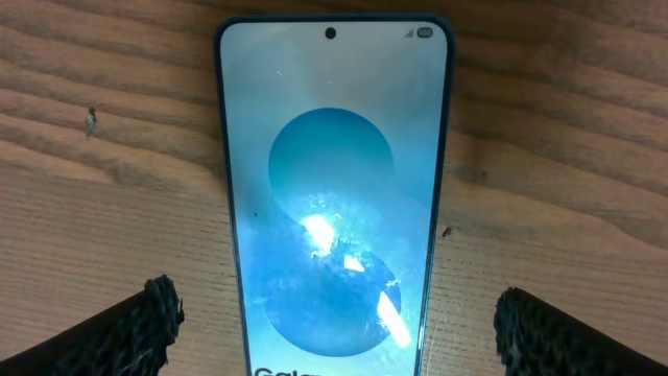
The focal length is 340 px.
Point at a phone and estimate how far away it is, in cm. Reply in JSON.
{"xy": [335, 81], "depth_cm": 10.6}
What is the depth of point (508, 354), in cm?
9.1
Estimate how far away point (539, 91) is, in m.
0.112
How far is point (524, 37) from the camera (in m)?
0.107
